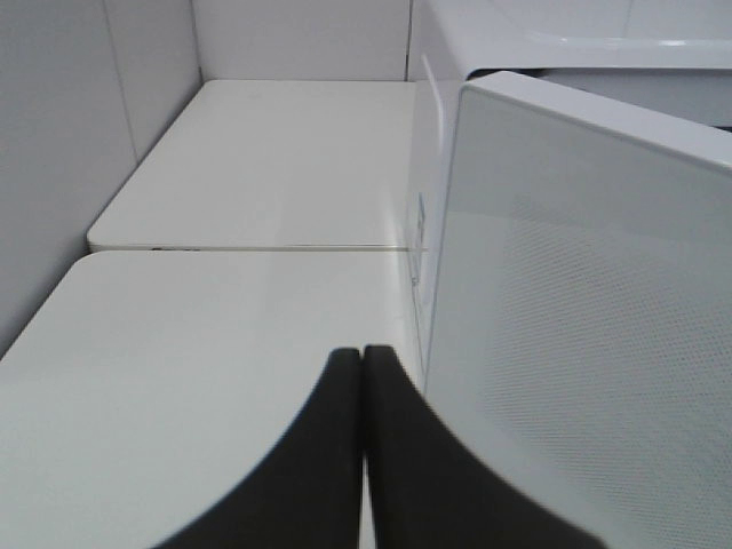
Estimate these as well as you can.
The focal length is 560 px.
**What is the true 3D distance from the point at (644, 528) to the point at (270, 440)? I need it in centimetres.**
23.1

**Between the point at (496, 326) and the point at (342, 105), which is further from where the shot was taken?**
point at (342, 105)

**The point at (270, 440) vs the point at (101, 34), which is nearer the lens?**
point at (270, 440)

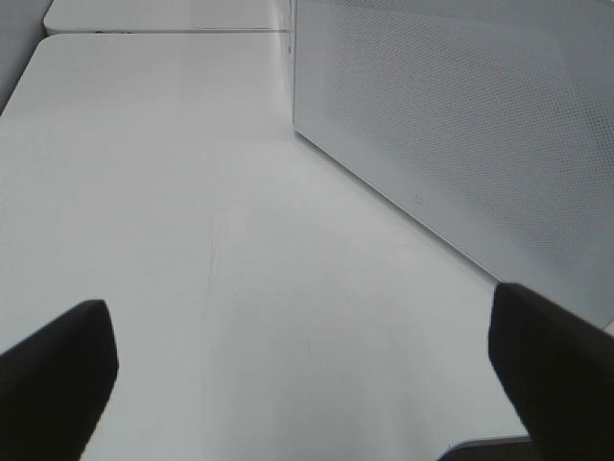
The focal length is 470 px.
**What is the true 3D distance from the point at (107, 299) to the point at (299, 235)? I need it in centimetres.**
17.3

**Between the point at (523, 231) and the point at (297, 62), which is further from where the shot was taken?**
point at (297, 62)

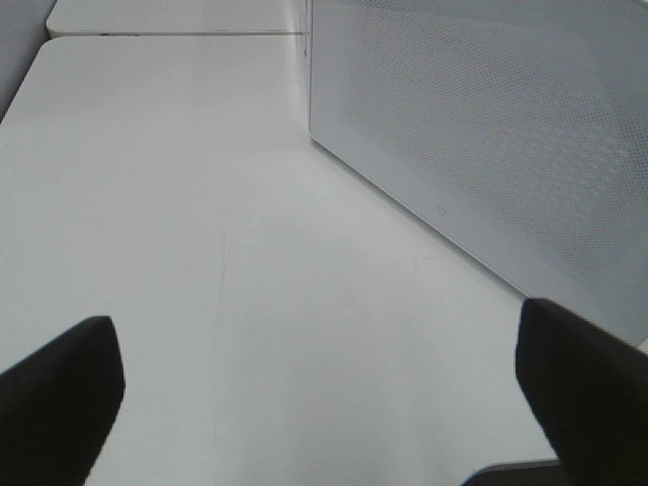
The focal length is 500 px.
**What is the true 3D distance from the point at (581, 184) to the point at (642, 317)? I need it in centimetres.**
9.7

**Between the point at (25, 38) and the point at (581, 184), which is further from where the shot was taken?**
point at (25, 38)

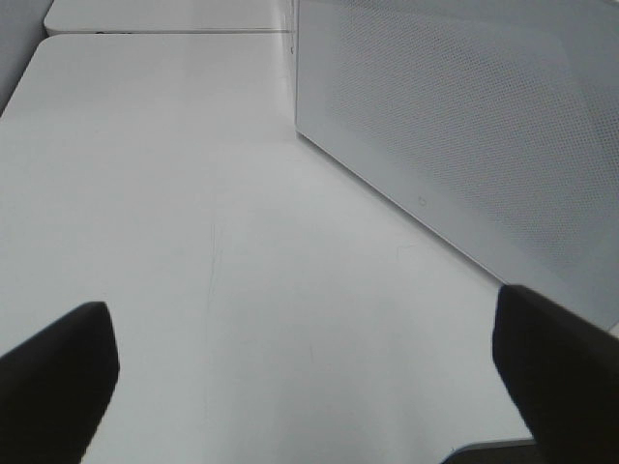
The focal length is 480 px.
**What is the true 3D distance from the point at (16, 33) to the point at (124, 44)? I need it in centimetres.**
12.8

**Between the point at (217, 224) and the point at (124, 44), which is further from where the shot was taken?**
point at (124, 44)

